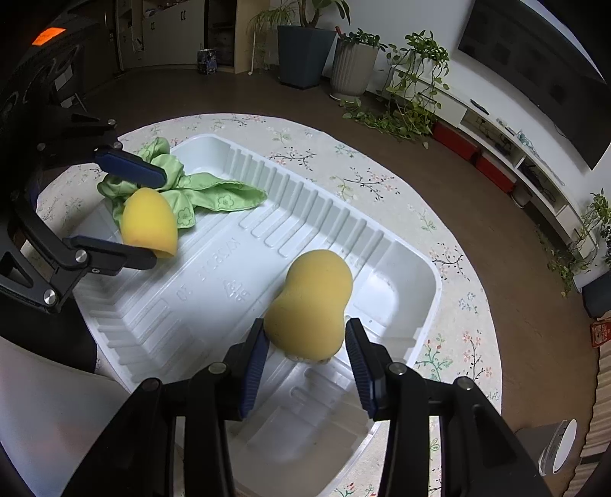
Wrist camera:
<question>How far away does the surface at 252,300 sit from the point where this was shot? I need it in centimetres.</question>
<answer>16.2</answer>
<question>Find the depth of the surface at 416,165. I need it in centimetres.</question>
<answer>109.4</answer>
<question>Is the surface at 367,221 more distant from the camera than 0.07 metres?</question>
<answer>yes</answer>
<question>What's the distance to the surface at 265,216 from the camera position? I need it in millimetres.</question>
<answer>199</answer>
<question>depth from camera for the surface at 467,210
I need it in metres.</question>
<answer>0.994</answer>
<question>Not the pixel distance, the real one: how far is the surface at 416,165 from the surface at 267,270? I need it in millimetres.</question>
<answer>1243</answer>
